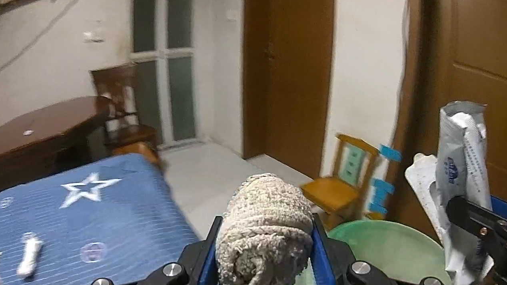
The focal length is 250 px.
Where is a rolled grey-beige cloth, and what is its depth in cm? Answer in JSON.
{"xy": [265, 230], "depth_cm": 9.1}
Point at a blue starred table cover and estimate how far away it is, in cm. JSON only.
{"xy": [113, 220], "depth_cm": 35.6}
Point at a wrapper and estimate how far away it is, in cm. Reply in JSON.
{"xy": [460, 187], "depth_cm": 15.5}
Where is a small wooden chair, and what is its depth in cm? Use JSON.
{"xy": [345, 179], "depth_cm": 138.7}
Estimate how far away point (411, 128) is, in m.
1.100
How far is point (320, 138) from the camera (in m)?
1.777
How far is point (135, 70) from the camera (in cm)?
191.3
